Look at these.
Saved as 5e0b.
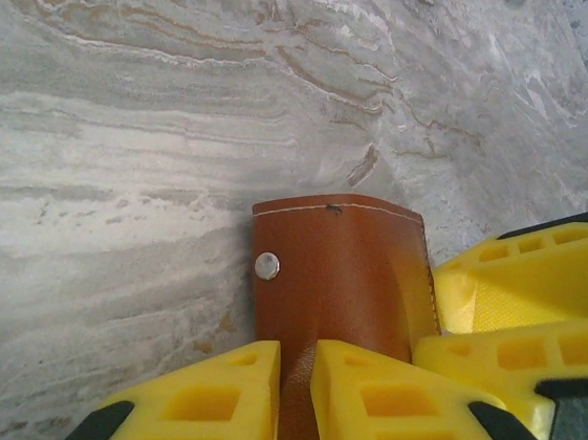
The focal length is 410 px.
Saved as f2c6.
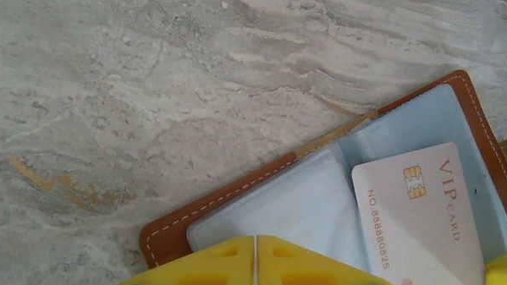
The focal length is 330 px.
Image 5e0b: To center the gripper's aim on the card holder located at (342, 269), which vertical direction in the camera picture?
Up
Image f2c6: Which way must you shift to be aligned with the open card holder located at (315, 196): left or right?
Right
